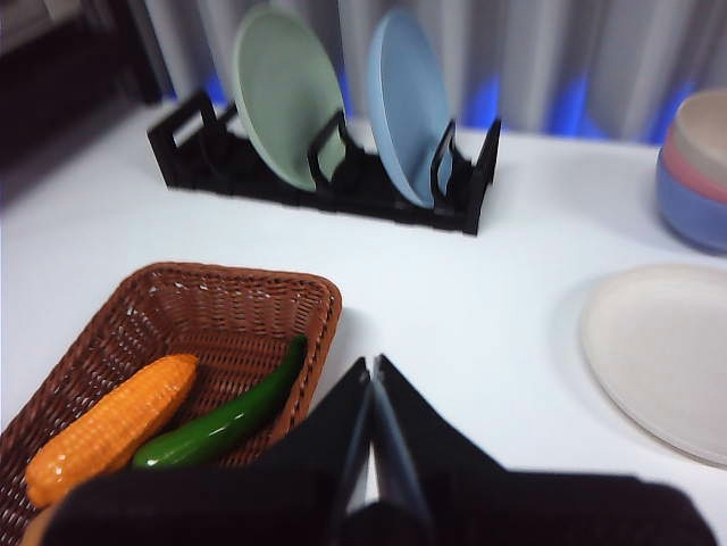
Query: Depth estimate for the point at [155, 143], please. Use metres.
Result: Approx. 0.638 m.
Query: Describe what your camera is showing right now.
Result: A white table holds a brown wicker basket with corn and a long green vegetable, a black rack with two plates, a pale plate and a stack of bowls, with your dark gripper in the foreground.
Query: What depth would a depth sensor at the camera report for the corn at [114, 428] (metres)?
Result: Approx. 0.349 m.
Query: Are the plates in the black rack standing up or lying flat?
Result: They are standing upright in the rack.
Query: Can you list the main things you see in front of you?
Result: Basket, corn, green vegetable, rack, plates, stacked bowls
